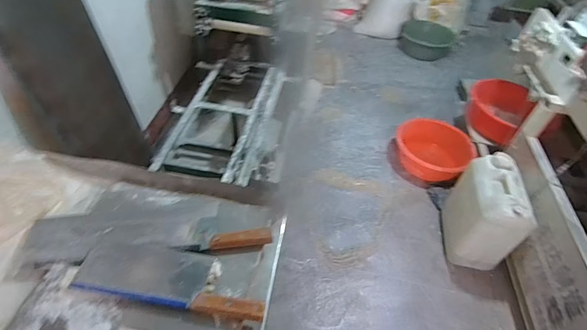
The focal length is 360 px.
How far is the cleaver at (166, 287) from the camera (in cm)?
62.1
